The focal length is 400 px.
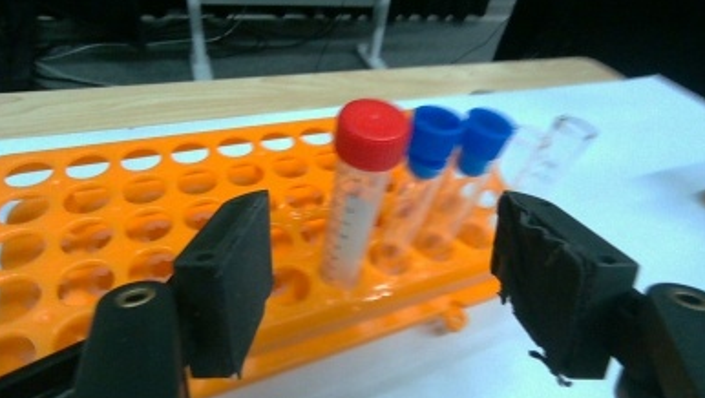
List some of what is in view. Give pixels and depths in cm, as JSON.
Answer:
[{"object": "red-capped tube", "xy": [364, 187], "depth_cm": 11.7}]

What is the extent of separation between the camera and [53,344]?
4.87 inches

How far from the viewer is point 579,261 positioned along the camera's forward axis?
0.229ft

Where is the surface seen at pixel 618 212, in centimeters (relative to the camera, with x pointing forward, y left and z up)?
(29.6, -19.8, -1.0)

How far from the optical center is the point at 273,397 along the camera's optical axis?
16.6cm

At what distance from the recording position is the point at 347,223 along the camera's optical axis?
0.430 ft

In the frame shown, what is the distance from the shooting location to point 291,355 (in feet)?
0.525

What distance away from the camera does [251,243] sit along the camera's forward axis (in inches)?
3.34

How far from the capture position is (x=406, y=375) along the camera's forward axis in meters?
0.181

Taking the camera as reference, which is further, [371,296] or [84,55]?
[84,55]

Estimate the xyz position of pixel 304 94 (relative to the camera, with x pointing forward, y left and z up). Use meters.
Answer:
(0.388, 0.047, 0.102)

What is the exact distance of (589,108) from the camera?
0.416m

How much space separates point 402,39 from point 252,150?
2.085m

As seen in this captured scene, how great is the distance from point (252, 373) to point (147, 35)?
194.8 cm

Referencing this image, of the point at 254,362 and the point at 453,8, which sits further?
the point at 453,8

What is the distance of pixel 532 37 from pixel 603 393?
1418mm

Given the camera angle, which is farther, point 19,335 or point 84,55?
point 84,55

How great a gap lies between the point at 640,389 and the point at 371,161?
74 millimetres
